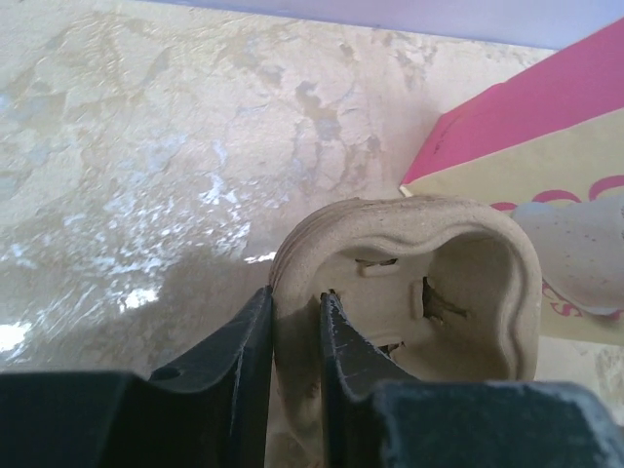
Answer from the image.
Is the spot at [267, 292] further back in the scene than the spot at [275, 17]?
No
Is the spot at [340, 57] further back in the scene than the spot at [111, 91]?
Yes
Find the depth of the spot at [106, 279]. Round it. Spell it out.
Nineteen centimetres
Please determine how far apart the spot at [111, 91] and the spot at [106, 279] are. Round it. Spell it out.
Ten centimetres
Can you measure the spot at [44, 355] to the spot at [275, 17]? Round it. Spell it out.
Twenty-six centimetres
